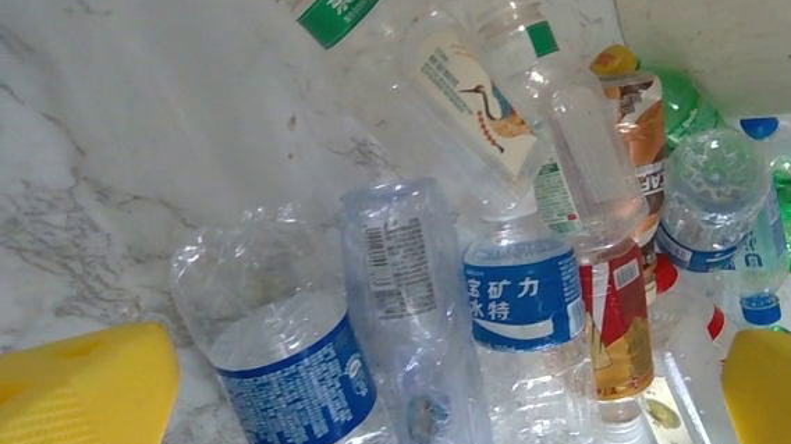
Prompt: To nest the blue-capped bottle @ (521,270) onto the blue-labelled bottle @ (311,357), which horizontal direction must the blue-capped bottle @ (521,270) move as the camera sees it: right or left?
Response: left

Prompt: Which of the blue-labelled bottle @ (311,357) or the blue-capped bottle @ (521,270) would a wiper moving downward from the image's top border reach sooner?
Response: the blue-capped bottle

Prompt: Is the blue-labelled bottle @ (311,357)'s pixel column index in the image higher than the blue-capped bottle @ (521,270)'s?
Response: no

